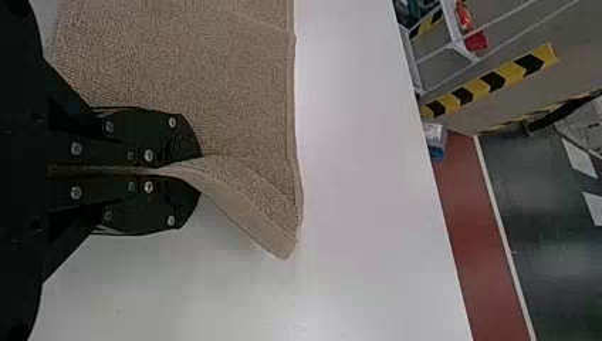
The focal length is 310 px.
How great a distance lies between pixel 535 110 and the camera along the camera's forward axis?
223.2 centimetres

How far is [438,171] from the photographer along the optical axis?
215.8cm

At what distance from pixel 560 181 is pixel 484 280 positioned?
11.098ft

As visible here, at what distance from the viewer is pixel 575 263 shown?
3616 millimetres

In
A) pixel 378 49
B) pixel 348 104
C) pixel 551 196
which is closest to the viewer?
pixel 348 104

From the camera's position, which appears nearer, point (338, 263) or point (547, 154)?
point (338, 263)

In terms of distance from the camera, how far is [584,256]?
3949 millimetres

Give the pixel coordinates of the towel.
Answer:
(213, 85)

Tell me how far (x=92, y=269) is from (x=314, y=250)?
0.516ft

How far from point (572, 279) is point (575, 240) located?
0.842 m

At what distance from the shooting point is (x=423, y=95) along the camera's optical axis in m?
2.184

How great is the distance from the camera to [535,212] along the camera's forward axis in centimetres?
327.4

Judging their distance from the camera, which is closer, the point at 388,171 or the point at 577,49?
the point at 388,171

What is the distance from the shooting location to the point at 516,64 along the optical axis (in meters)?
1.747

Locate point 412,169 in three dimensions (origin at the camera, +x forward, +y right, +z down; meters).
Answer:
(0.390, 0.135, 0.001)

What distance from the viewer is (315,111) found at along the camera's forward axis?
12.52 inches

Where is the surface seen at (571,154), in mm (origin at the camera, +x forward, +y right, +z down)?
(5472, 4762, -270)

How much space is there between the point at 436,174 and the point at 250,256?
6.940 feet
